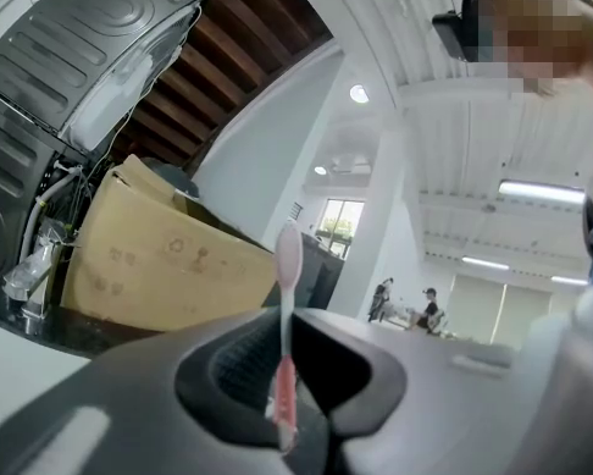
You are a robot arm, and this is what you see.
In this photo, of the pink toothbrush seen at column 287, row 265 and the spot at column 165, row 104, the more distant one is the spot at column 165, row 104.
Between the spot at column 219, row 59 and the spot at column 424, row 230, the more distant from the lens is the spot at column 424, row 230.
The distance between the lens and the spot at column 345, row 73 is 104 centimetres.
